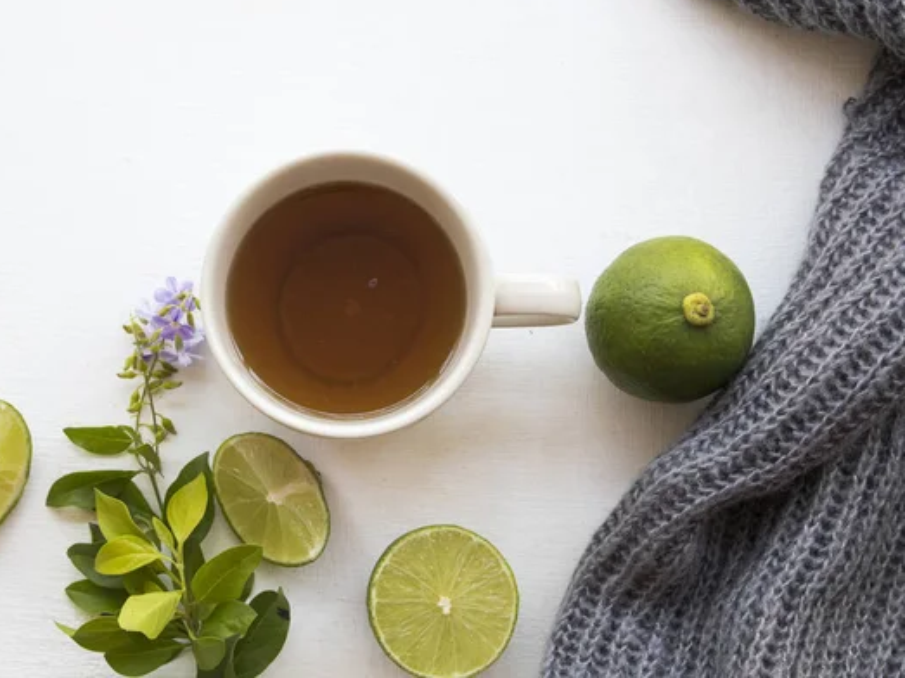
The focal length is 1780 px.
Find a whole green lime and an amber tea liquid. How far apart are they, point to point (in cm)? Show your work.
Whole green lime: pixel (670, 320), depth ~ 52.3 cm
Amber tea liquid: pixel (346, 298), depth ~ 55.0 cm
Difference in the image plane ~ 9.6 cm
Depth difference = 55.0 - 52.3 = 2.7 cm
Distance = sqrt(difference in the image plane**2 + depth difference**2) = sqrt(9.6**2 + 2.7**2) = 10.0 cm
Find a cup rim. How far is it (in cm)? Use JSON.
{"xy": [386, 417], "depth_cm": 53.1}
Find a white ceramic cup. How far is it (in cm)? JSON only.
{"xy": [476, 274], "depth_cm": 52.6}
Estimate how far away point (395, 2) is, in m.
0.580
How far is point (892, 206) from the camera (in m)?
0.552
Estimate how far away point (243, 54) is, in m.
0.580
